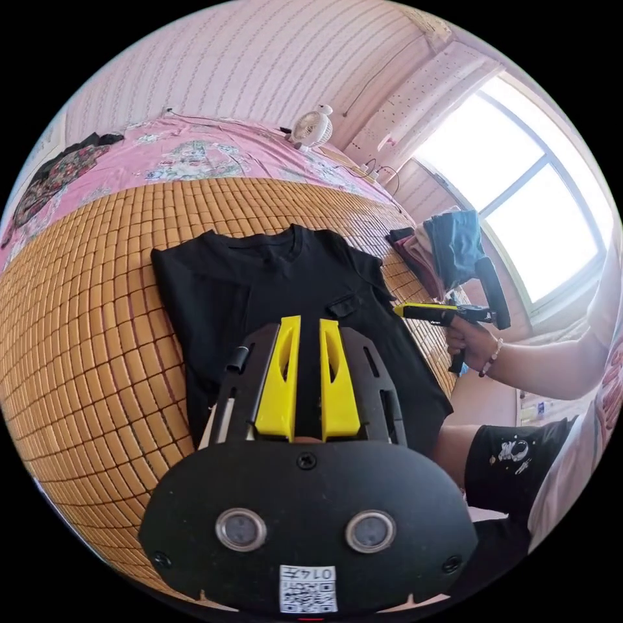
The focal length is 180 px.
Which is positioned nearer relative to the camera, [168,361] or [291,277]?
[168,361]

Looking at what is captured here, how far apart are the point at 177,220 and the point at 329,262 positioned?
326 mm

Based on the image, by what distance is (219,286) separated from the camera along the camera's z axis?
24.5cm

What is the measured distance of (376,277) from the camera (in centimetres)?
44.0

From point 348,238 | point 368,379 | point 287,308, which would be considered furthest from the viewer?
point 348,238

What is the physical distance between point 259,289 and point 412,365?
0.36 meters

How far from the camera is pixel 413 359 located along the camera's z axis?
0.38 meters

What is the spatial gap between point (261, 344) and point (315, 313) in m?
0.22

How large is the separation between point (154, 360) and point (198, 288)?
0.374ft

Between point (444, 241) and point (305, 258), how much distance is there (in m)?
0.45

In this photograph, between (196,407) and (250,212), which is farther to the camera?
(250,212)

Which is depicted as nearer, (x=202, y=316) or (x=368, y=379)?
(x=368, y=379)

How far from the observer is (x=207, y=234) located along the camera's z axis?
0.27 metres

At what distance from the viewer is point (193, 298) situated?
21.6cm

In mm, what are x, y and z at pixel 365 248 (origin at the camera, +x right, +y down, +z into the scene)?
(152, -202, 504)

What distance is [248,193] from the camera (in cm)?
38.4

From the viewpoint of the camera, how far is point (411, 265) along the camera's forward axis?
0.59 meters

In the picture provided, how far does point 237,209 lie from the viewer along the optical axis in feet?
1.12

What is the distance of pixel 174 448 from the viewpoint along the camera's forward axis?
13.5 centimetres

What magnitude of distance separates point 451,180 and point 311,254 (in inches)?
73.75

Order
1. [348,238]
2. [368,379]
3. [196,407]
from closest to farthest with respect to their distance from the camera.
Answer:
[368,379], [196,407], [348,238]

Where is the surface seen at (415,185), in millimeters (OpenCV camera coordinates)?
(938, -1207, 1272)

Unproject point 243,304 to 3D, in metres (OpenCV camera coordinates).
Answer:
(-0.102, -0.019, 0.253)
